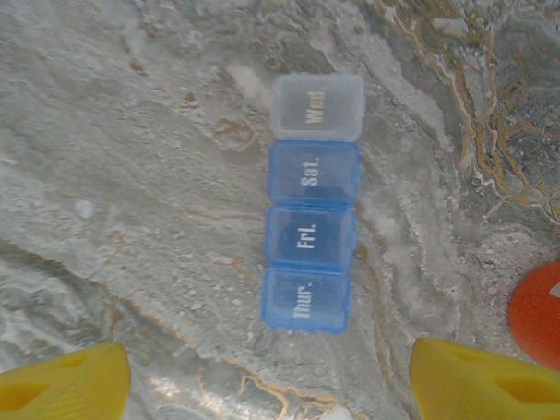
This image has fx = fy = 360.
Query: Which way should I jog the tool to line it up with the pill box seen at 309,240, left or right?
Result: Right, I think.
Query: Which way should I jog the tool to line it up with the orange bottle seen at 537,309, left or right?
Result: Right, I think.
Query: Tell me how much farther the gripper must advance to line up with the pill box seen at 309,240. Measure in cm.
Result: 7.2 cm or so.
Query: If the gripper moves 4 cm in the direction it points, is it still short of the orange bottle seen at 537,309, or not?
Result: yes
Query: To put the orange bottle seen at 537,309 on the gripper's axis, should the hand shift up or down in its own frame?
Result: Shift down.
